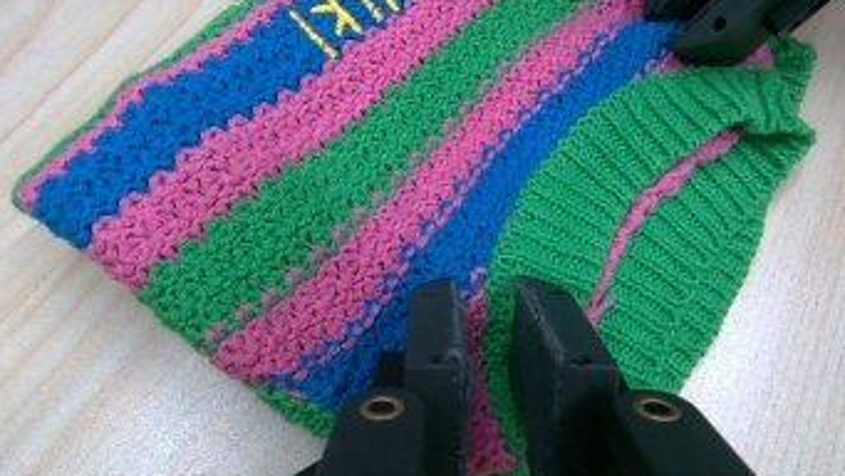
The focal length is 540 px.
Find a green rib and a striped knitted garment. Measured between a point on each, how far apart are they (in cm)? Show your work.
Green rib: at (258, 244), depth ≈ 9.1 cm
Striped knitted garment: at (377, 142), depth ≈ 10.4 cm
Difference across the image ≈ 2.8 cm
Depth difference = 10.4 − 9.1 = 1.3 cm
Straight-line distance = √(difference across the image² + depth difference²) = √(2.8² + 1.3²) = 3.1 cm
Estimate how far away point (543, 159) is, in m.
0.109
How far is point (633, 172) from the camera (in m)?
0.126
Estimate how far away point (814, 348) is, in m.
0.125
